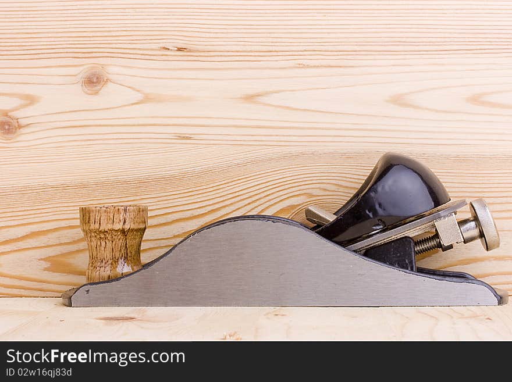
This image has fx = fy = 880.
**Given the brass adjustment knob at (x=463, y=230) and the point at (x=64, y=260), return the one closer to the camera.**
brass adjustment knob at (x=463, y=230)

**Is the hand plane at (x=320, y=254) nearer than 76 centimeters to the camera or not? (yes/no)**
yes

**Report the depth value at the wooden front knob at (x=113, y=239). Use cm.**
35.4

**checking depth order, the point at (x=170, y=51) or the point at (x=397, y=227) nearer the camera?**
point at (x=397, y=227)

